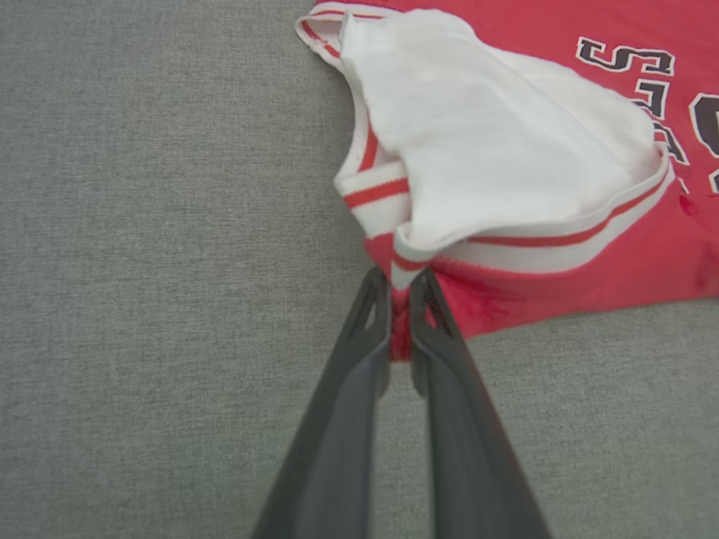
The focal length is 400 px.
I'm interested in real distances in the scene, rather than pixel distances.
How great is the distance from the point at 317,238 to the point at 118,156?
9.5 centimetres

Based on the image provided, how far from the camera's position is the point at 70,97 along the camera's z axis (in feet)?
0.601

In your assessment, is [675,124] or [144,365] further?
[675,124]

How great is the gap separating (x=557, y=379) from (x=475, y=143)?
0.112 m

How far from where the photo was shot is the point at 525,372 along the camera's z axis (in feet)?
0.556

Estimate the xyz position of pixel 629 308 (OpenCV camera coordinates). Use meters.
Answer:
(0.128, 0.019, 0.180)

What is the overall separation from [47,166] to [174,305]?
0.278 ft

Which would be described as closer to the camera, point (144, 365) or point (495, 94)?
point (495, 94)

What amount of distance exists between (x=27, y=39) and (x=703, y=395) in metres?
0.369

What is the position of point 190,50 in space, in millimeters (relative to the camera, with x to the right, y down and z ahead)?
(-84, -109, 195)

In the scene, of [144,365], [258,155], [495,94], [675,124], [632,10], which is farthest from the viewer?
[632,10]

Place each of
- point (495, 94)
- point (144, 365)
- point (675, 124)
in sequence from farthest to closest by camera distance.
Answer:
point (675, 124), point (144, 365), point (495, 94)

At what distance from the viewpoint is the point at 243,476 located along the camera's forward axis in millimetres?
153

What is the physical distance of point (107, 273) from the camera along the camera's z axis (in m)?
0.164

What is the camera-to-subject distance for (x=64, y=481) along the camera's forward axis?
0.147 metres

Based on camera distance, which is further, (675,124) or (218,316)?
(675,124)

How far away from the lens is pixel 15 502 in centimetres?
14.4

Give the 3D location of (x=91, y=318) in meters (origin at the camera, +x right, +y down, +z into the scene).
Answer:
(-0.104, 0.019, 0.159)

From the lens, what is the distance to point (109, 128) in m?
0.180

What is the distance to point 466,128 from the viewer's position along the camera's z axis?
0.125m

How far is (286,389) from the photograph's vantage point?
16.0cm

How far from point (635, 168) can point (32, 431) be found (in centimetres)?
23.7

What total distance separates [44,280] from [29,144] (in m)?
0.064
